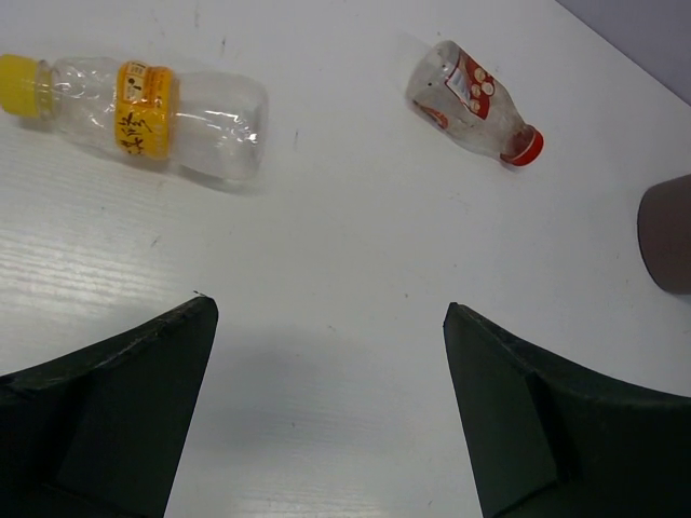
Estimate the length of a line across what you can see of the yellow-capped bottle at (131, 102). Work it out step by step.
Real size ≈ 5.2 cm
Edges: (124, 152), (137, 61)
Size in pixels = √((137 - 124)² + (152 - 61)²) = 92 px
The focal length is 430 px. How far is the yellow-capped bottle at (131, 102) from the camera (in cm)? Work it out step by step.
Depth = focal length × real size / size in pixels = 430 × 5.2 / 92 = 24.3 cm
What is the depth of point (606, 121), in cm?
55.0
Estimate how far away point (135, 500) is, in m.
0.097
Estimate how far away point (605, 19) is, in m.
0.545
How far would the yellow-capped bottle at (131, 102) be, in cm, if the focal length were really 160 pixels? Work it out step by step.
Depth = focal length × real size / size in pixels = 160 × 5.2 / 92 = 9.0 cm
